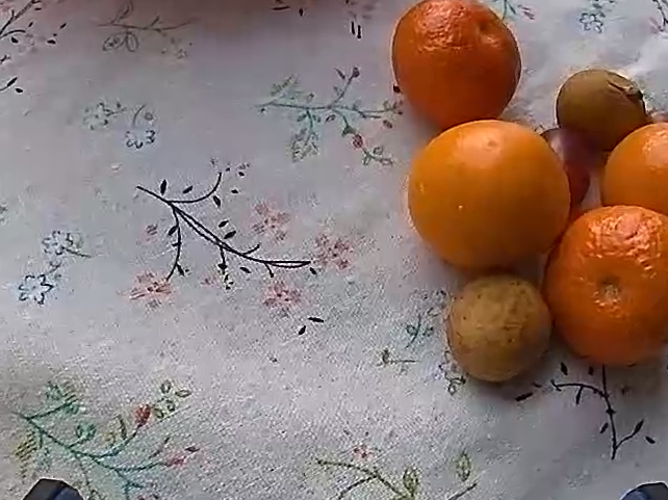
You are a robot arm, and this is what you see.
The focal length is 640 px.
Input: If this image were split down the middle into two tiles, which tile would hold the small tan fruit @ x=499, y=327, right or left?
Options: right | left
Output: right
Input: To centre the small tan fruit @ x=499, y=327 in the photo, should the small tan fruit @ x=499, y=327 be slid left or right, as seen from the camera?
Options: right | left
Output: left
